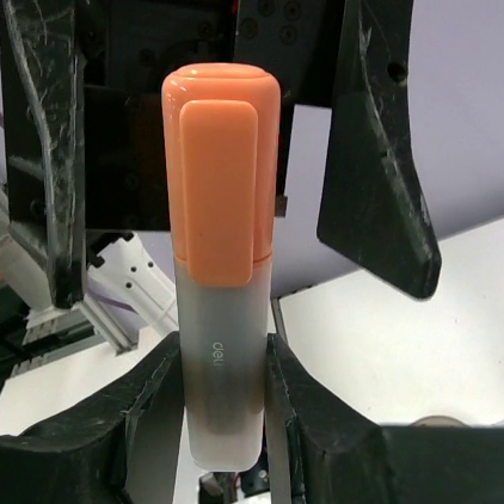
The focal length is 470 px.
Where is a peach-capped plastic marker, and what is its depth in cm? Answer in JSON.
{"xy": [221, 106], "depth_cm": 9.1}
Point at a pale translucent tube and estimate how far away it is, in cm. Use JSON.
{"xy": [223, 321], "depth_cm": 11.7}
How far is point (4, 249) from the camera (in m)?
1.05
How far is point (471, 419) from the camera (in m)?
0.56
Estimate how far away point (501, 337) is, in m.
0.62
